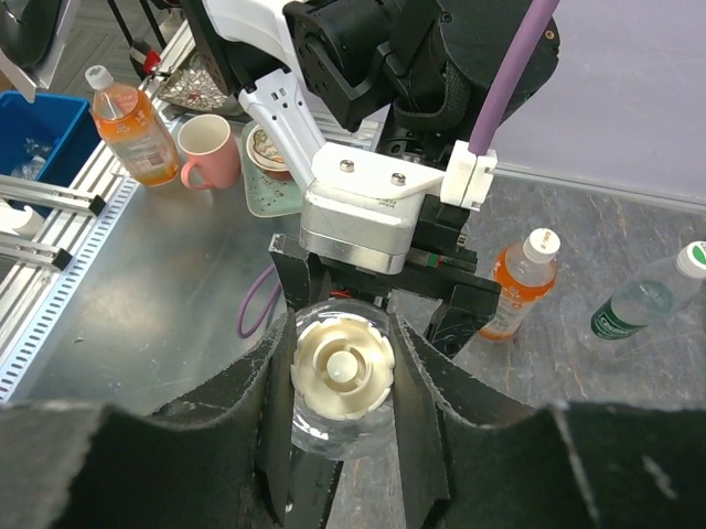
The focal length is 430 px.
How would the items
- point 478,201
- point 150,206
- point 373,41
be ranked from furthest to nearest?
point 150,206 → point 373,41 → point 478,201

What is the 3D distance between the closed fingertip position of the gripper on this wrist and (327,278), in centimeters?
10.0

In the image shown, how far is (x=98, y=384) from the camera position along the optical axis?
1.963ft

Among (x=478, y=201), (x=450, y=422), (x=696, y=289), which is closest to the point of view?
(x=450, y=422)

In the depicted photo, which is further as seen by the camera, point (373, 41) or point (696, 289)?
point (696, 289)

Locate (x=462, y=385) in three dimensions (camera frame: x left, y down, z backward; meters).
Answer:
(-0.023, 0.024, -0.087)

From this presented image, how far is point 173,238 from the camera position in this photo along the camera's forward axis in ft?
2.307

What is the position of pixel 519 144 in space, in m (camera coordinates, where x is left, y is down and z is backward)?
(-0.292, -0.210, -0.747)

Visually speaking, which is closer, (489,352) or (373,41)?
(373,41)

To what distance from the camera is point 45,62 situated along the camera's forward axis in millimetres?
431

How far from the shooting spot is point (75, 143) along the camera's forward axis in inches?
52.36

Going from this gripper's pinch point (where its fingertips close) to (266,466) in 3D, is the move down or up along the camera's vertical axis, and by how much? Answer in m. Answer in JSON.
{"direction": "down", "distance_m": 0.019}

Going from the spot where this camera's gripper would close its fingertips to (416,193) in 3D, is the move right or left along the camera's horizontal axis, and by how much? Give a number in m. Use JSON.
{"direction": "right", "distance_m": 0.026}

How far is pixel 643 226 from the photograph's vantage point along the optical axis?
2.190 feet

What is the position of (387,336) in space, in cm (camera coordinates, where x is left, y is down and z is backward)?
(-1.1, 2.2, -13.6)

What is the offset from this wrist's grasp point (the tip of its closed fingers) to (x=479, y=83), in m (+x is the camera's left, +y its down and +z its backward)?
(-0.055, -0.097, -0.030)

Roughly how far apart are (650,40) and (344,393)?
651mm

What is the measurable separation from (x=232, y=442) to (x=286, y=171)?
647 mm

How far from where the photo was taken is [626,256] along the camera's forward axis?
64.6 centimetres

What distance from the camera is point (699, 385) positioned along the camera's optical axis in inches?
21.86

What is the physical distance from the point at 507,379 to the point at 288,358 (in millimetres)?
525

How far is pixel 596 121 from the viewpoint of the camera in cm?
66.3

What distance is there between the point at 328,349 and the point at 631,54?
650mm

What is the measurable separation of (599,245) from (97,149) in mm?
891

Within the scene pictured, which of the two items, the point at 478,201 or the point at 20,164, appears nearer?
the point at 478,201

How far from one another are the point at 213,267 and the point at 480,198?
58.8 cm

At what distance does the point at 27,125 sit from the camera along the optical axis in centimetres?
146.0
